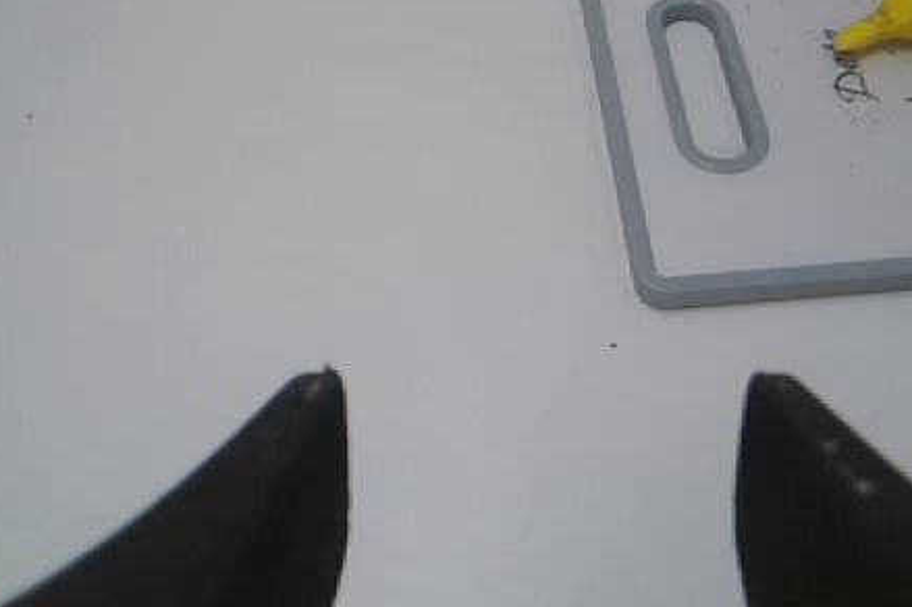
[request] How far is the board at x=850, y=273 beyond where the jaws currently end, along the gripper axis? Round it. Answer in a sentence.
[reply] The approach-axis offset between the TCP and the board at x=850, y=273 is 0.25 m.
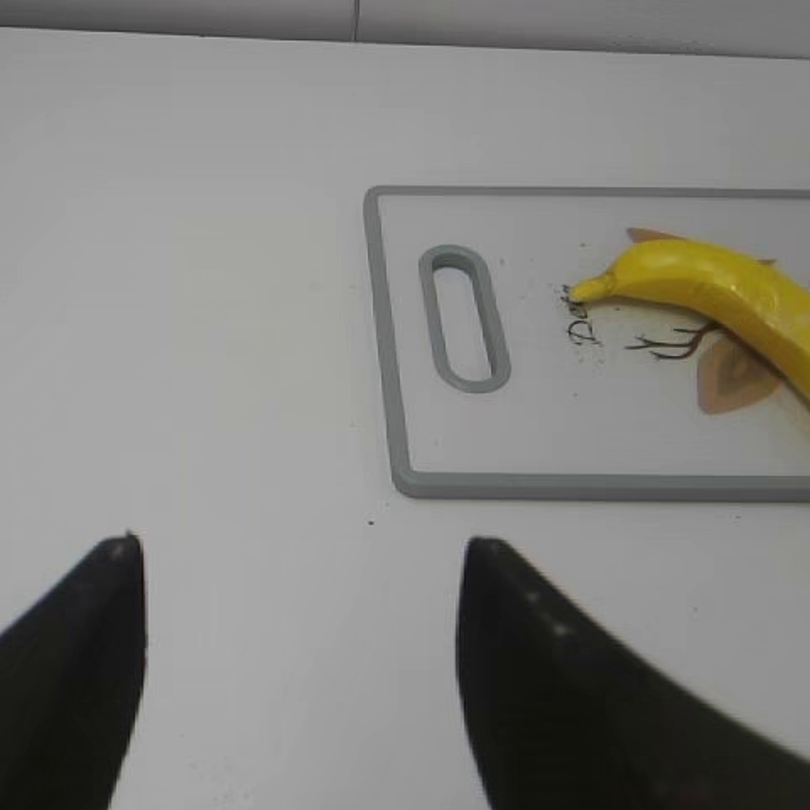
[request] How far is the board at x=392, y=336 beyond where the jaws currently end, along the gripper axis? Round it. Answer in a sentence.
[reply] The approach-axis offset between the TCP and the board at x=392, y=336 is 0.33 m.
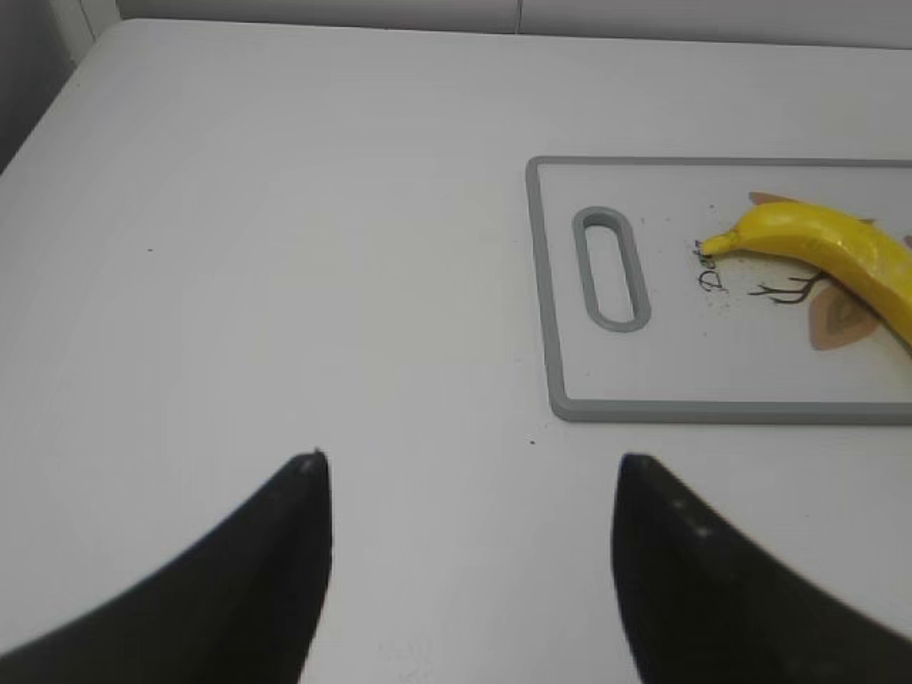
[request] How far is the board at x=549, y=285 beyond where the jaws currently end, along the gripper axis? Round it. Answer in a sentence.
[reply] The approach-axis offset between the TCP and the board at x=549, y=285 is 0.33 m.
